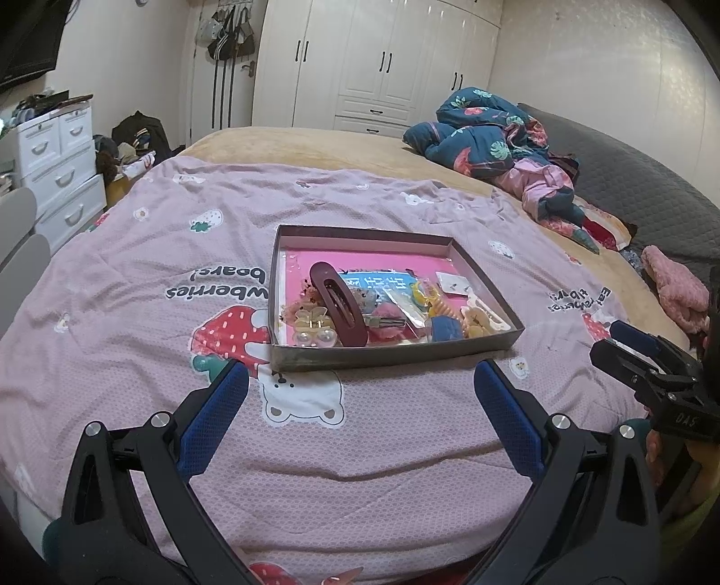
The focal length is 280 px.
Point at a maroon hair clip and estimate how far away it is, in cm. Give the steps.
Position in the image: (338, 304)
Endpoints: (327, 310), (354, 297)
Apparent span = √((354 − 327)² + (310 − 297)²) = 30 px
True span ≈ 3.2 cm
Distance = focal length × true span ÷ apparent span = 280 × 3.2 ÷ 30 = 29.9 cm
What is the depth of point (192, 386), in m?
0.206
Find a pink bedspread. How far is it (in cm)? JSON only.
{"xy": [135, 252], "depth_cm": 31.8}
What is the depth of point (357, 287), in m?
0.339
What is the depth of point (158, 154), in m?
1.474
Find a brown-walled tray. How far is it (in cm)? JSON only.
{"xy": [396, 353], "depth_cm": 26.5}
